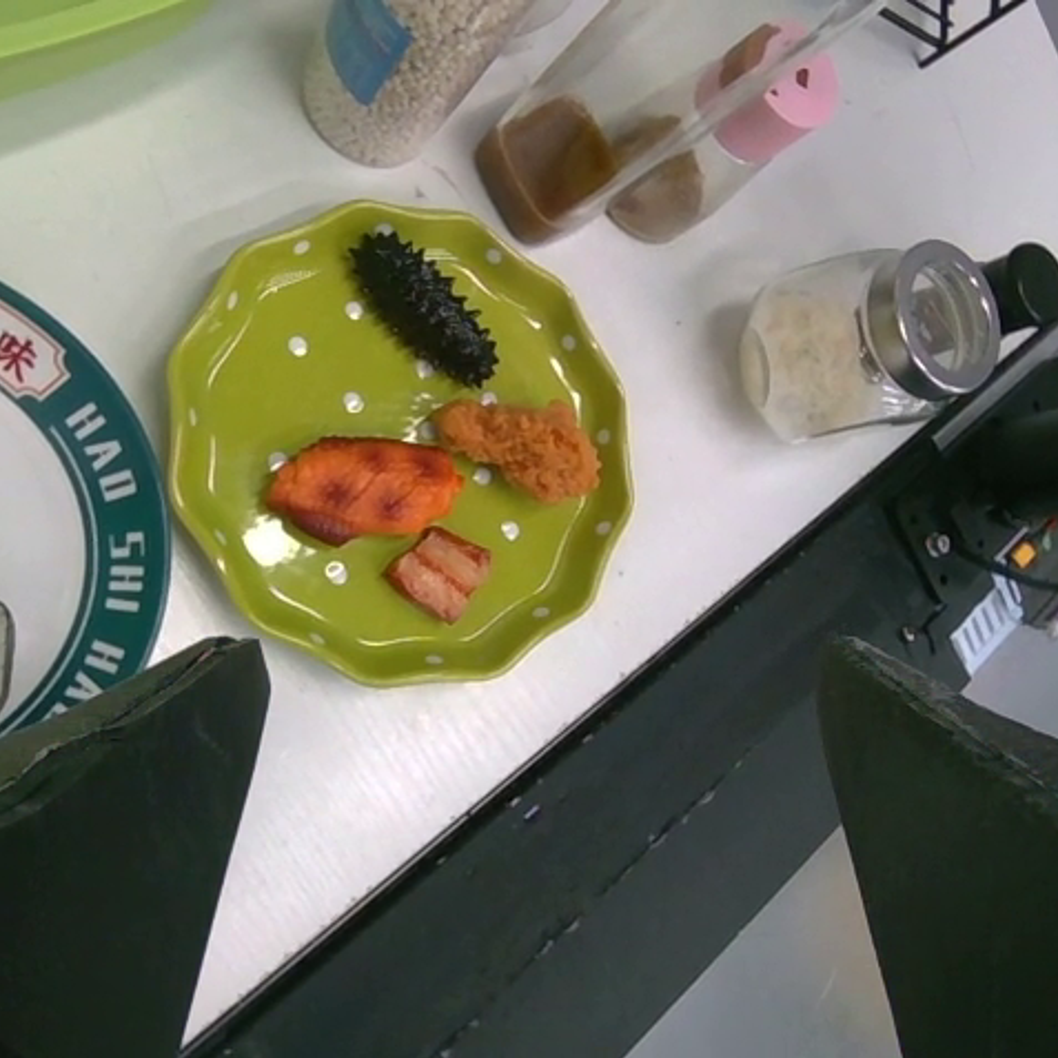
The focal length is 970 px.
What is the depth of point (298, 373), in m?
0.38
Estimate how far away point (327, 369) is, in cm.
38.3
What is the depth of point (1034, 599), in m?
0.59
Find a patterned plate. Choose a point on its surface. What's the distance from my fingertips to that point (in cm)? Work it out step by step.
Where the fingertips would meet: at (535, 661), depth ≈ 14.9 cm
Patterned plate: at (287, 371), depth ≈ 37.5 cm
Ahead = object depth − fingertip depth = 37.5 − 14.9 = 22.6 cm
Right of the fingertips ≈ -9.9 cm
Down from the fingertips ≈ -8.5 cm
Distance = √(ahead² + right² + down²) = √(22.6² + (-9.9)² + (-8.5)²) = 26.1 cm
